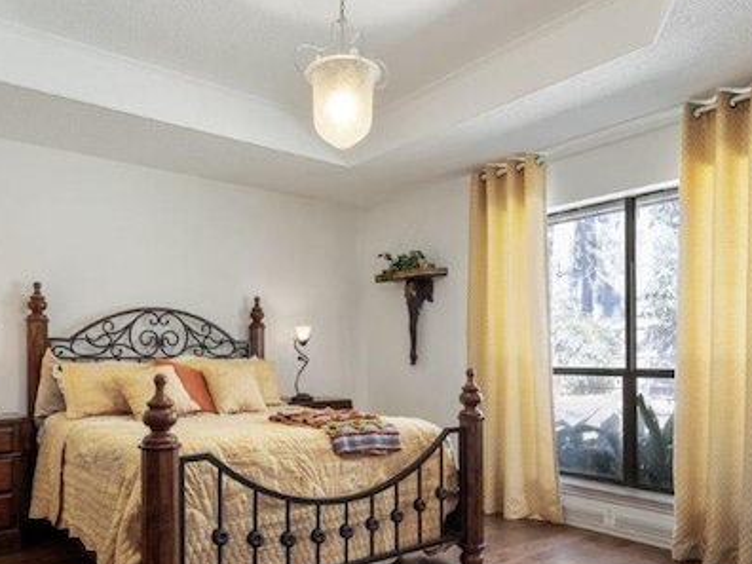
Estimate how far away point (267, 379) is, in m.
4.215
